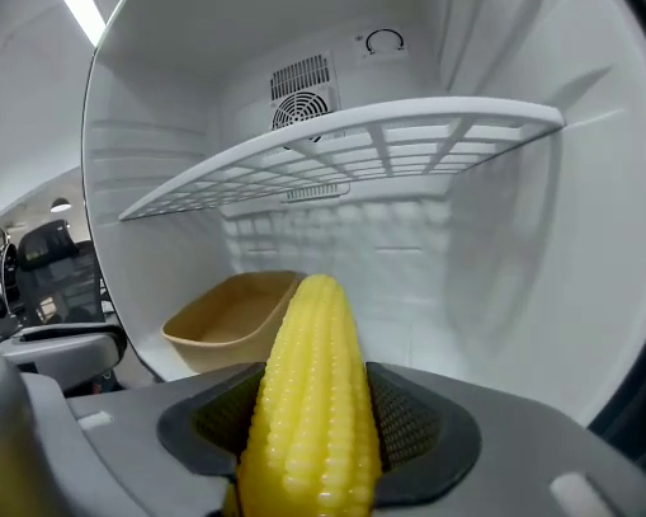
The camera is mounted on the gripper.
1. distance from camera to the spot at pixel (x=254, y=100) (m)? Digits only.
0.24
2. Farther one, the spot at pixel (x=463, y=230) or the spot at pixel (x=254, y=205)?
spot at pixel (x=254, y=205)
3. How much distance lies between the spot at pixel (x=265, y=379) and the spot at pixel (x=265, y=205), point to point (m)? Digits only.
0.26
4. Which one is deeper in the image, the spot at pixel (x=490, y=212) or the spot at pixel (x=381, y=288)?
spot at pixel (x=381, y=288)
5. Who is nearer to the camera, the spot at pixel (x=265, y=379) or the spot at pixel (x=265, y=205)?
spot at pixel (x=265, y=379)
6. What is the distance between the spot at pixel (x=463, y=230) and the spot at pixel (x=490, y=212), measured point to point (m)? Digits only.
0.06
